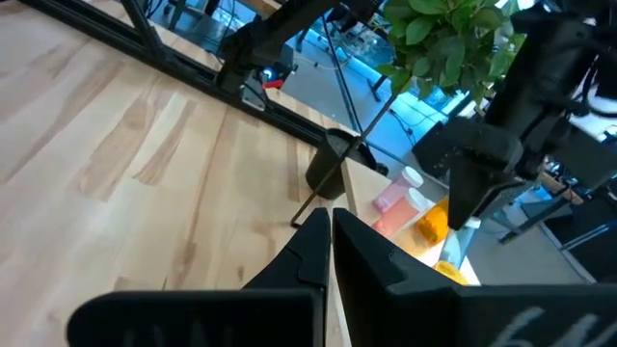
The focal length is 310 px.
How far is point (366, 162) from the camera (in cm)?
60.6
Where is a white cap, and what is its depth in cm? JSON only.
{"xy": [418, 202], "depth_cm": 31.5}
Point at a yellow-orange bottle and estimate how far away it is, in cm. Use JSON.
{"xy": [431, 225], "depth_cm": 39.5}
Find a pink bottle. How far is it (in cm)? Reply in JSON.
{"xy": [410, 179], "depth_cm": 34.9}
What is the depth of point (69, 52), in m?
0.495
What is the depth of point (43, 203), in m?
0.317
